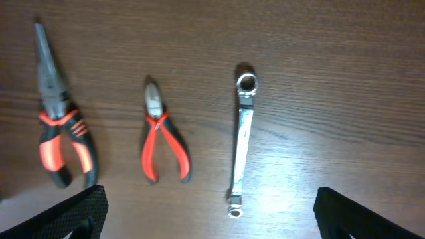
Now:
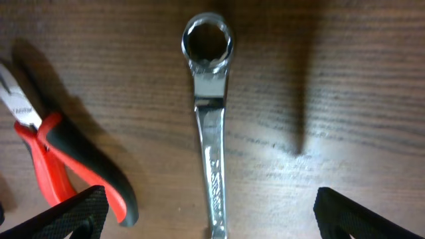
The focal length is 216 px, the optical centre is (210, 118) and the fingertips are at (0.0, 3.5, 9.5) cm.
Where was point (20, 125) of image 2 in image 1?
[149, 115]
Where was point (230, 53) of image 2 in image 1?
[256, 87]
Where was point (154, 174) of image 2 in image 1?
[205, 149]
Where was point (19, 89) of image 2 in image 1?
[158, 98]
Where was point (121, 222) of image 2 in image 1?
[182, 179]
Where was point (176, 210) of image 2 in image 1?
[212, 173]
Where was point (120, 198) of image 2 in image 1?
[186, 163]
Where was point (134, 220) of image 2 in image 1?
[188, 179]
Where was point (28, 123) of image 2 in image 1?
[154, 114]
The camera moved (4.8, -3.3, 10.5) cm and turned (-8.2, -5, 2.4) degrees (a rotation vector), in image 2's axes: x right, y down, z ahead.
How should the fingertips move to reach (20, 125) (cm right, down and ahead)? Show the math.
Same point in image 1: (149, 115)
Lens distortion: small
Without the rotation = (149, 115) rotated by (8.2, 5, -2.4) degrees = (168, 86)
Disparity in x = 168 - 20 = 148 px
Pixels from centre = 168 - 210 = -42 px
Depth = (focal length * move right - pixels from centre * move ahead) / disparity = (216 * 4.8 - (-42) * 10.5) / 148 = (1036.8 - (-441)) / 148 = 1477.8 / 148 = 10.0 cm
Right of the camera = (x - centre x) * depth / focal length = (20 - 210) * 10.0 / 216 = -8.8 cm
Down from the camera = (y - centre y) * depth / focal length = (125 - 118) * 10.0 / 216 = 0.3 cm
From the fingertips = (right, down, depth) - fingertips = (-8.8, 0.3, 10.0) - (0.0, 3.5, 9.5) = (-8.8, -3.2, 0.5) cm
If I closed now, would that point be between the fingertips? no
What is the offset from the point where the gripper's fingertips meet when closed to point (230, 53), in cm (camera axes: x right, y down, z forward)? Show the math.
Same point in image 1: (256, 87)
Lens distortion: small
Without the rotation = (256, 87) rotated by (8.2, 5, -2.4) degrees = (276, 51)
Disparity in x = 276 - 230 = 46 px
Pixels from centre = 276 - 210 = 66 px
Depth = (focal length * move right - pixels from centre * move ahead) / disparity = (216 * 4.8 - 66 * 10.5) / 46 = (1036.8 - 693) / 46 = 343.8 / 46 = 7.5 cm
Right of the camera = (x - centre x) * depth / focal length = (230 - 210) * 7.5 / 216 = 0.7 cm
Down from the camera = (y - centre y) * depth / focal length = (53 - 118) * 7.5 / 216 = -2.3 cm
From the fingertips = (right, down, depth) - fingertips = (0.7, -2.3, 7.5) - (0.0, 3.5, 9.5) = (0.7, -5.8, -2.0) cm
If I closed now, would that point be between the fingertips? no
